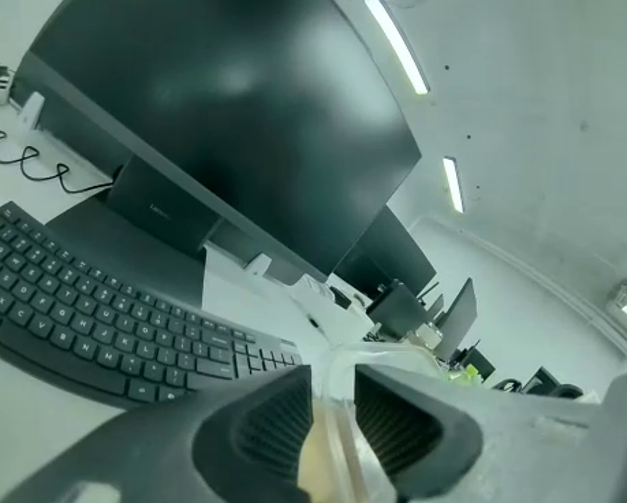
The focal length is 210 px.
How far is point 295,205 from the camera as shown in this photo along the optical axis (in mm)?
278

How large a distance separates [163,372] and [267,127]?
267 millimetres

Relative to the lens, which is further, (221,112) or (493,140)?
(493,140)

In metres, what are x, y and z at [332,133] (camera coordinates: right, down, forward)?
(0.024, -0.161, 0.260)

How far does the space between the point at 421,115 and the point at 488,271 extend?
2.71 metres

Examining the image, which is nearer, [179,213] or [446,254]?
[179,213]

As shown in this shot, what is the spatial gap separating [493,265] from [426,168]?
2.05 metres

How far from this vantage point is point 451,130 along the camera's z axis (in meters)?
2.23

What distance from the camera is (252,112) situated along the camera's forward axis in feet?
0.68

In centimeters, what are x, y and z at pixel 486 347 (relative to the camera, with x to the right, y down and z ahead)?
(263.6, 146.1, 234.3)

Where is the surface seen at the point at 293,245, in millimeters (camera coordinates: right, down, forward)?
(-30, -9, 300)

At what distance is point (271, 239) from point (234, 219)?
0.06 meters

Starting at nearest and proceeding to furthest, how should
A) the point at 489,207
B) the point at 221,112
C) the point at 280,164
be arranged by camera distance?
the point at 221,112, the point at 280,164, the point at 489,207

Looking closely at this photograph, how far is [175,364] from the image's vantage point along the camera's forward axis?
15.1 cm

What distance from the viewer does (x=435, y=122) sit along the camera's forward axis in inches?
91.41

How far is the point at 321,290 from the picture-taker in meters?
0.62

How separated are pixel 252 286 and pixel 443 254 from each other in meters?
3.76

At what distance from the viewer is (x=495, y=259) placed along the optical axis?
280.9cm

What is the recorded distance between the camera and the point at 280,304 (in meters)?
0.45

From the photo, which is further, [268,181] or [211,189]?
[268,181]

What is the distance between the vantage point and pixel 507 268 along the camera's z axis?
264.0cm

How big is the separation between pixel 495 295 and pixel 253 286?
379.5 centimetres

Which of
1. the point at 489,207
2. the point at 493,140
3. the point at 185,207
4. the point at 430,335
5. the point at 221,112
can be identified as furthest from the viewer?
the point at 489,207
